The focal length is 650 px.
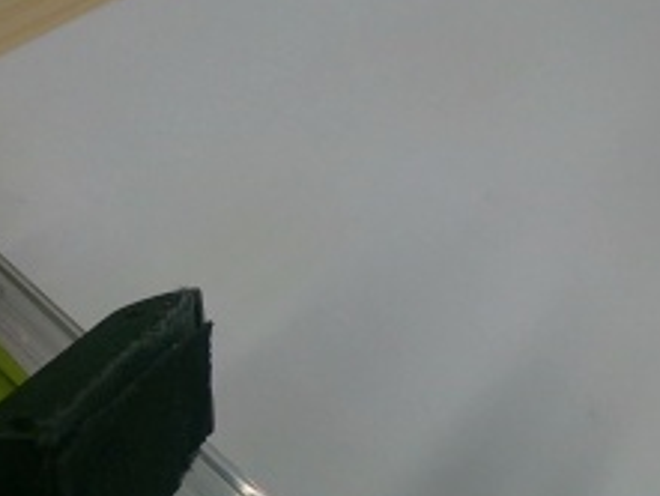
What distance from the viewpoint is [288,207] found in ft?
0.918

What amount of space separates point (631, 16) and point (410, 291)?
228 millimetres

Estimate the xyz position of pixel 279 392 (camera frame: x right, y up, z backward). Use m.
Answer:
(-0.017, -0.050, -0.226)

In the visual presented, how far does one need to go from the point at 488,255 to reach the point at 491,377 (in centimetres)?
5.5

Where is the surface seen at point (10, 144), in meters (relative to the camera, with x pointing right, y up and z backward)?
(-0.141, 0.046, -0.318)

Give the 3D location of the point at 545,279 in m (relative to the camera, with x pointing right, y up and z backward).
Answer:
(0.084, -0.012, -0.245)

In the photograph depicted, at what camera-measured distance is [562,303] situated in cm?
23.8

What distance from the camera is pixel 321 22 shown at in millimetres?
362

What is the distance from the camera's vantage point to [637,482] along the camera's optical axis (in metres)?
0.193

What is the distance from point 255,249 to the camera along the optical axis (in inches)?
10.50

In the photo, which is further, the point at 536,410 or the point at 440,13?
the point at 440,13

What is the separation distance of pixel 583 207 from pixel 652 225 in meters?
0.030

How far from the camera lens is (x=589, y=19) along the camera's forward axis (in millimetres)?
351

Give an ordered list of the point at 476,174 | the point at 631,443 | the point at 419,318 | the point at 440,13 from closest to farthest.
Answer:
1. the point at 631,443
2. the point at 419,318
3. the point at 476,174
4. the point at 440,13

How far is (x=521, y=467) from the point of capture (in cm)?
20.0

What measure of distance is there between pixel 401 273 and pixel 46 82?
8.23 inches

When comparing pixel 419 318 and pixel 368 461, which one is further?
pixel 419 318

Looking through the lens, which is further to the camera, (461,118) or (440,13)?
(440,13)

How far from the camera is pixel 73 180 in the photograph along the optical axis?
11.82 inches

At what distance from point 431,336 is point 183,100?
175mm

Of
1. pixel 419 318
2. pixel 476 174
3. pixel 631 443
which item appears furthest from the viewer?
pixel 476 174

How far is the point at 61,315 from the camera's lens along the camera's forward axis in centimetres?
25.4

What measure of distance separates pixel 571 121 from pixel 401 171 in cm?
8.9
